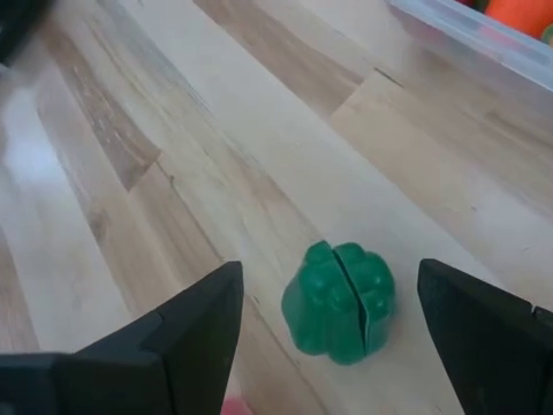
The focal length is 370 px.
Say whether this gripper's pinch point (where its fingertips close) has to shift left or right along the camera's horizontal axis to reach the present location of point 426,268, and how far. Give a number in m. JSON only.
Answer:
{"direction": "right", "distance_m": 0.024}

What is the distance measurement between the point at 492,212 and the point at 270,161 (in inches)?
4.72

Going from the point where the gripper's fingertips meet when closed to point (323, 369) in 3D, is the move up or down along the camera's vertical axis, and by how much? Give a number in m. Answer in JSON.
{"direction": "down", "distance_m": 0.059}

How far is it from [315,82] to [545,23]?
114 mm

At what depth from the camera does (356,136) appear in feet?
0.648

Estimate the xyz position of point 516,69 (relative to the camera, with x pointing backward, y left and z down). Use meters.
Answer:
(-0.107, -0.071, -0.041)

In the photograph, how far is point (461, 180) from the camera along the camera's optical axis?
0.545 ft

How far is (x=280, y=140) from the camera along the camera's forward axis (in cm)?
22.1

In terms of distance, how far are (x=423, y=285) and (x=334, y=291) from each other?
37 millimetres

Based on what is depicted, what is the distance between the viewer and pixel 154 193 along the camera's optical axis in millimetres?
264

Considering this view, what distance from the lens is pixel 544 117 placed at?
15.5cm

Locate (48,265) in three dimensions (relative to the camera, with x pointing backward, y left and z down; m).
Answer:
(-0.305, 0.180, 0.046)

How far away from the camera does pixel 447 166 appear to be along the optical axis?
0.170 meters

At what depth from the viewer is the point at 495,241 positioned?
0.154 m

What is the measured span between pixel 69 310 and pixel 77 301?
0.40 inches

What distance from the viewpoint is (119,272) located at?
26.3 cm

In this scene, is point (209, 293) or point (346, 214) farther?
point (346, 214)

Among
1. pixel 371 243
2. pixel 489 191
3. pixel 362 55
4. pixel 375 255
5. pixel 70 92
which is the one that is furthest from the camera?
pixel 70 92

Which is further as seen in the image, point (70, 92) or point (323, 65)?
point (70, 92)

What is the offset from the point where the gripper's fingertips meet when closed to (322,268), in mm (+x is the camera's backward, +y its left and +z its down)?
(-27, 0, 3)

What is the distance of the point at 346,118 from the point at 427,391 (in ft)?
0.453

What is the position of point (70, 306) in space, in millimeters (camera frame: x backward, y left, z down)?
(-281, 150, 72)

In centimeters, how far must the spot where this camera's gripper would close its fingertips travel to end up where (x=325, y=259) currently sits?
2.8

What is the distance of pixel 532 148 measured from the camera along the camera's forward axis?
155 mm

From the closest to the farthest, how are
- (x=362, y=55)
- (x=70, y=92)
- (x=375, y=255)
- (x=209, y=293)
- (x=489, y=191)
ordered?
1. (x=209, y=293)
2. (x=375, y=255)
3. (x=489, y=191)
4. (x=362, y=55)
5. (x=70, y=92)

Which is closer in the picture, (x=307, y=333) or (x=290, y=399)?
(x=307, y=333)

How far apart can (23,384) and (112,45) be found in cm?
35.6
